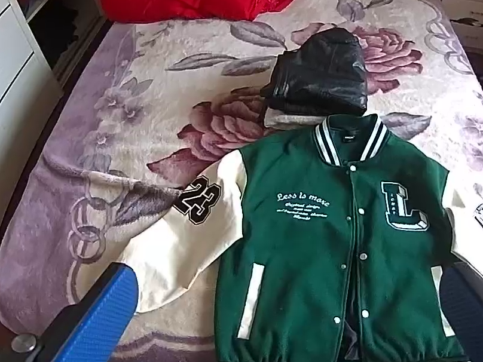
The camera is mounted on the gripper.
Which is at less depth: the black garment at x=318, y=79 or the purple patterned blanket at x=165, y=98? black garment
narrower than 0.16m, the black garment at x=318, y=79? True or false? False
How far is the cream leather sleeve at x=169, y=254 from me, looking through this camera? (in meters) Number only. 0.734
